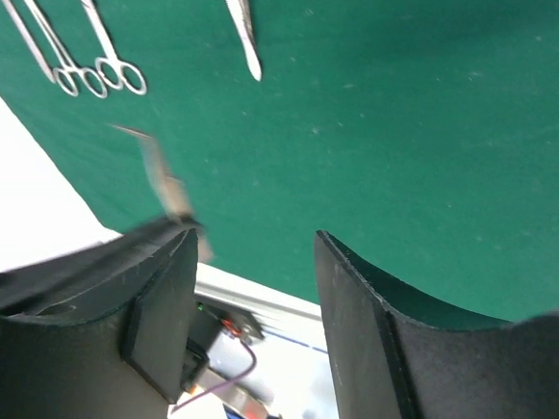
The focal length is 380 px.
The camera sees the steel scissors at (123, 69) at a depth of 0.302 meters.
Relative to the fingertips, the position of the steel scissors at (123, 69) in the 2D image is higher.
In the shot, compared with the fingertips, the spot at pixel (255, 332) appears lower.
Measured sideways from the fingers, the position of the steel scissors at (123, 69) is 0.107 meters left.
